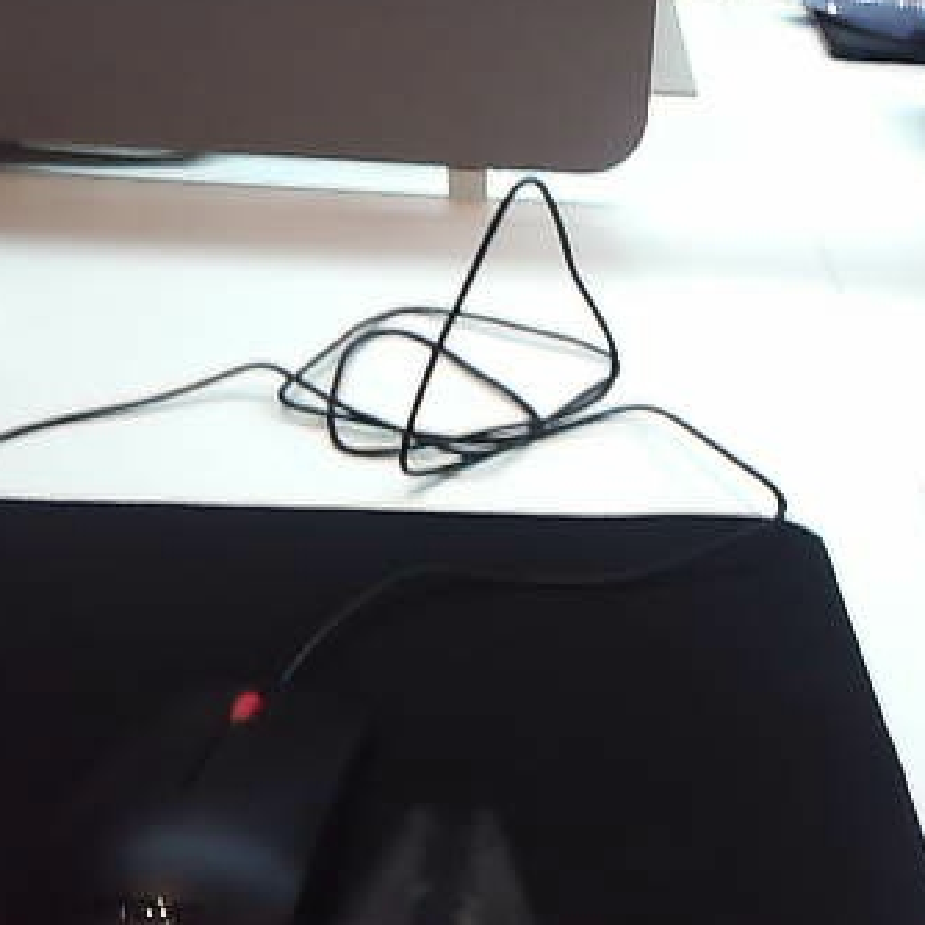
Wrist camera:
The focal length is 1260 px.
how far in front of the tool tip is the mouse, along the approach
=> 9.5 centimeters
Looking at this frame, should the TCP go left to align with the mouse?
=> Yes
